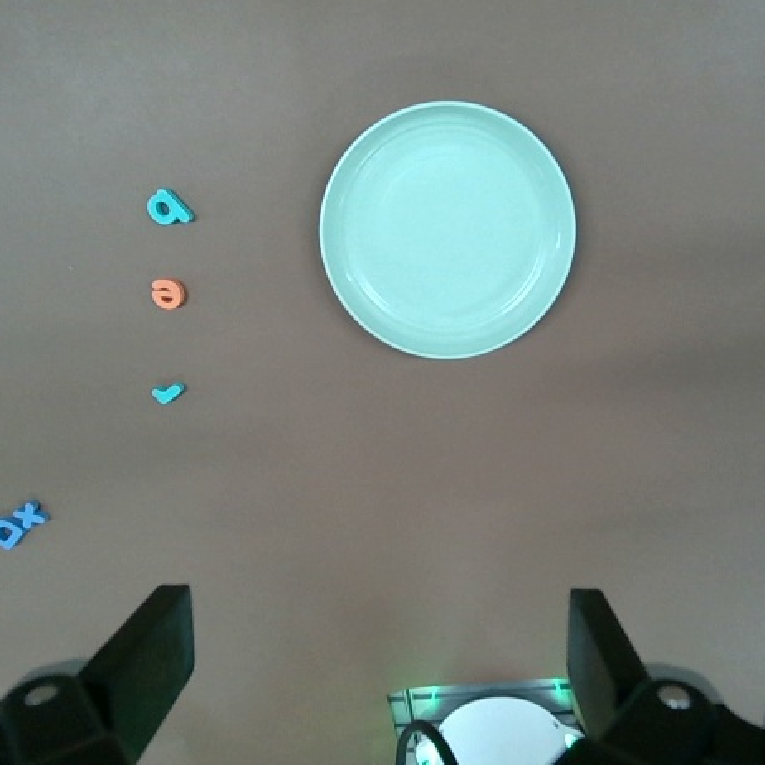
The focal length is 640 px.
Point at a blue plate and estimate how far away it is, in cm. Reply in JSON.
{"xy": [449, 222], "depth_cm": 51.5}
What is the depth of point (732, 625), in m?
0.647
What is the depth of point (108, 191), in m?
0.517
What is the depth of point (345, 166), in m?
0.484
